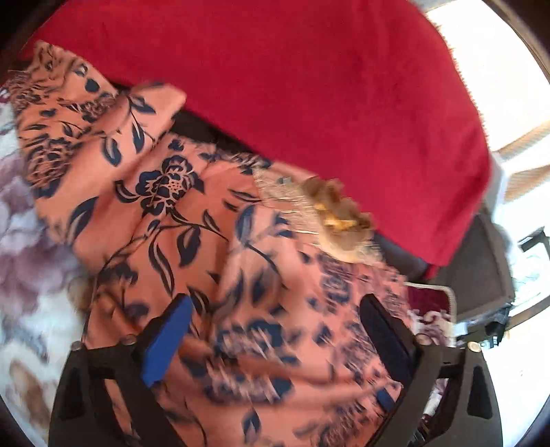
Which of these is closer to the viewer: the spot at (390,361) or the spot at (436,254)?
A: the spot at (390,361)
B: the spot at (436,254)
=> A
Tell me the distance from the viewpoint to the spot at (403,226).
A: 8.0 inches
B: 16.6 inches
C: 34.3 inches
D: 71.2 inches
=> B
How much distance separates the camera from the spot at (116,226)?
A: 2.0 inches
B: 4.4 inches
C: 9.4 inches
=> B
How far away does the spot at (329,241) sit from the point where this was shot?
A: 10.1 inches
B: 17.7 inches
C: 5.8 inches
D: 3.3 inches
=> A
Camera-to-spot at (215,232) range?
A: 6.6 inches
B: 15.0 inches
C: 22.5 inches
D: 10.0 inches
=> A
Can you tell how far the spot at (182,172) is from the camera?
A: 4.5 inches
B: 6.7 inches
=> B
